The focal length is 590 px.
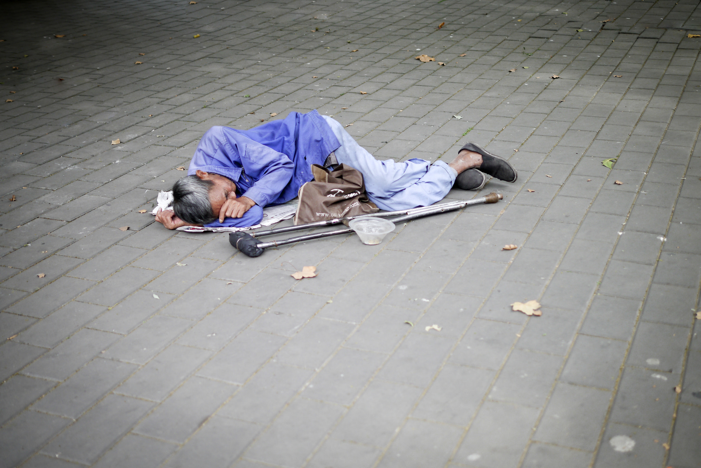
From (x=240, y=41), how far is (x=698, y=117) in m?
6.70

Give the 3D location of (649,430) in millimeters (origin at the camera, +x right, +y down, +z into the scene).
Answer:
(1301, 855, 2580)

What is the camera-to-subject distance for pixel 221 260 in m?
4.09

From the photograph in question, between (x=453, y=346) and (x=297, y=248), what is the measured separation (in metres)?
1.45

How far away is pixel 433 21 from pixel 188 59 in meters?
4.08

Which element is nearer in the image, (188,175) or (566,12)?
(188,175)

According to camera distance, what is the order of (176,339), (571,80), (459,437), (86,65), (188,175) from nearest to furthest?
(459,437) < (176,339) < (188,175) < (571,80) < (86,65)

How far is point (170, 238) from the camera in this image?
14.5 feet

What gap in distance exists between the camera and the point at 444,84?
7250mm

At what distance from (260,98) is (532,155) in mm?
3408

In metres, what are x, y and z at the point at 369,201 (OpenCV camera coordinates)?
(0.14, -0.25, 4.61)

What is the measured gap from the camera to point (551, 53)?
8.08 meters

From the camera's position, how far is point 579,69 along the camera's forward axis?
7.40 metres

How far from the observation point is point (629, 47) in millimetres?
8055

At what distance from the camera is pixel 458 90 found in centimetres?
701

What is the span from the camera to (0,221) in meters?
4.78

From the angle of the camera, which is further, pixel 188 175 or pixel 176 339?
pixel 188 175

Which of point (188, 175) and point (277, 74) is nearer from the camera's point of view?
point (188, 175)

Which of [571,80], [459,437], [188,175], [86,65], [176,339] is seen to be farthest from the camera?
[86,65]

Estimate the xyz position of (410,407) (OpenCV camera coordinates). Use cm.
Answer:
(28, 82, 280)

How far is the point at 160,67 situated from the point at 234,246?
5399 mm

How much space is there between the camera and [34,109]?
7.23 meters

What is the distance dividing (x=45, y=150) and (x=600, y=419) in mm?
5746
